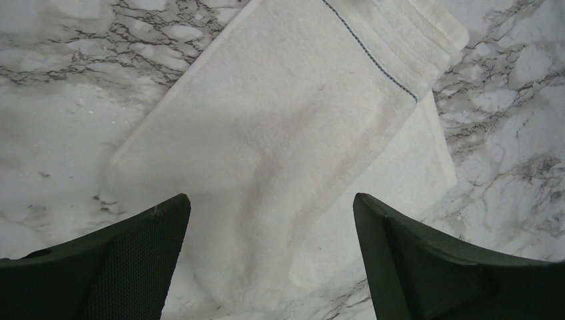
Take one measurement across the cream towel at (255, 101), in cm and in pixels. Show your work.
True span ≈ 17.5 cm
Endpoints: (197, 59), (358, 175)
Span in pixels = √((358 − 197)² + (175 − 59)²) = 198 px
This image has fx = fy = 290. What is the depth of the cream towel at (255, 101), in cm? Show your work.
Depth = focal length × true span ÷ span in pixels = 290 × 17.5 ÷ 198 = 25.6 cm
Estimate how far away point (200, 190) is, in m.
0.227
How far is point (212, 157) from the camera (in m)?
0.227
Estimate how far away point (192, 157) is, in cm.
22.1
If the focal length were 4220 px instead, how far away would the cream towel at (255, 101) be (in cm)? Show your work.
Depth = focal length × true span ÷ span in pixels = 4220 × 17.5 ÷ 198 = 373.0 cm
